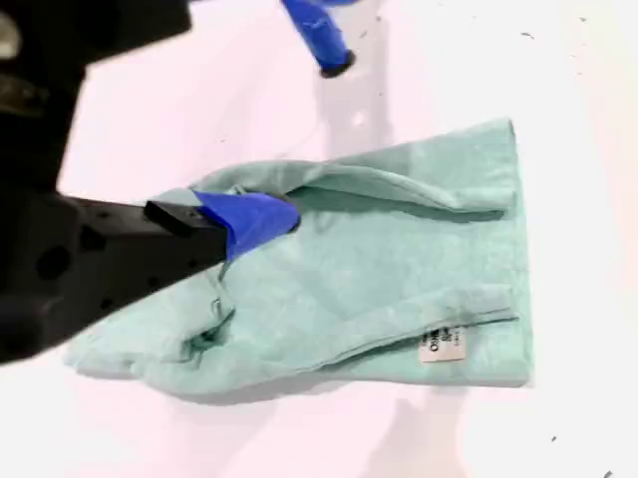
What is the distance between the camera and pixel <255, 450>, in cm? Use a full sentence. The depth of pixel <255, 450> is 22.5 cm.
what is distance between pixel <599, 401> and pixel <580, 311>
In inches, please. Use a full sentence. The Euclidean distance from pixel <599, 401> to pixel <580, 311> measures 1.4 in.
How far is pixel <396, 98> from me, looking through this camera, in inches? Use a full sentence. Pixel <396, 98> has a depth from the camera of 9.5 in.
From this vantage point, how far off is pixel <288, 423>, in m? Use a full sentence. The depth of pixel <288, 423> is 0.219 m.
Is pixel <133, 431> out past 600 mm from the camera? no
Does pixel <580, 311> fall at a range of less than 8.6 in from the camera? yes
